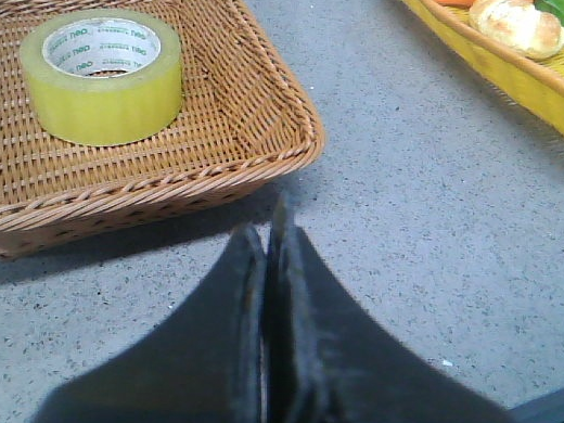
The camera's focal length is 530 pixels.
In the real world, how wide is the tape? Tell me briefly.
It measures about 105 millimetres.
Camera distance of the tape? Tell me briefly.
Approximately 361 millimetres.
